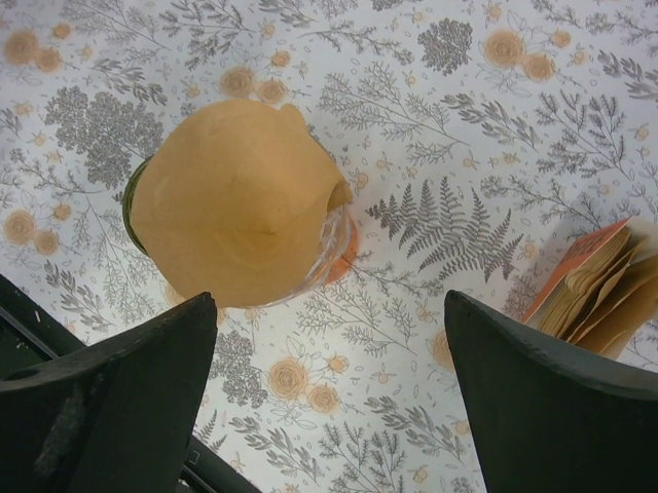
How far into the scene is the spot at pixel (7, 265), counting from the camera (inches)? It's about 18.2 inches away.
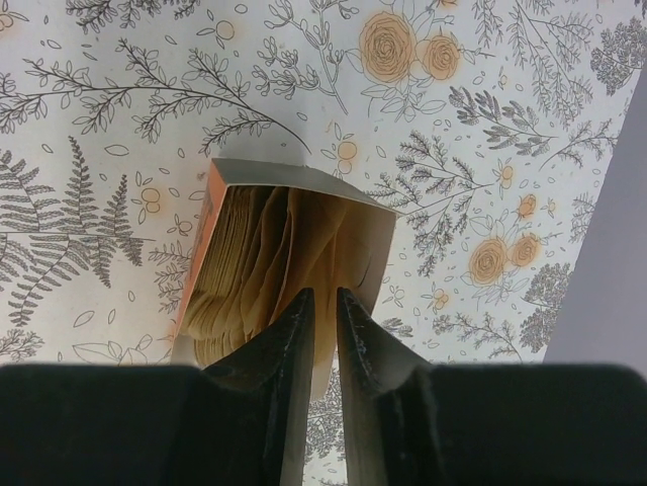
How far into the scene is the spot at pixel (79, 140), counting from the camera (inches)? It's about 7.5 inches away.
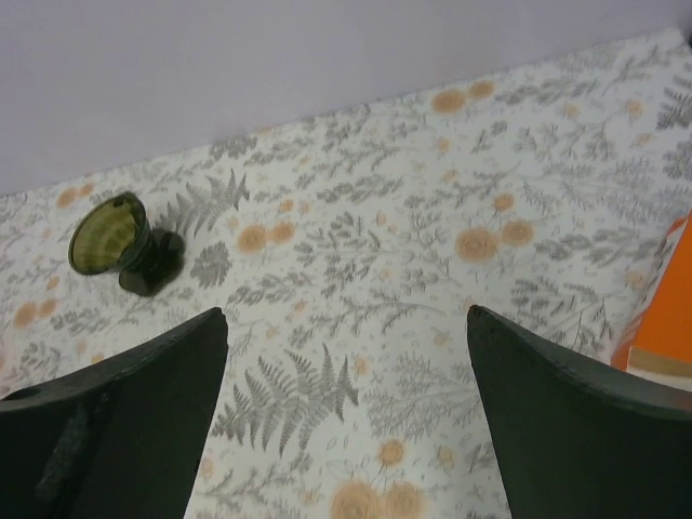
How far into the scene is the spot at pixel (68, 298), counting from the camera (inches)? It's about 22.6 inches away.
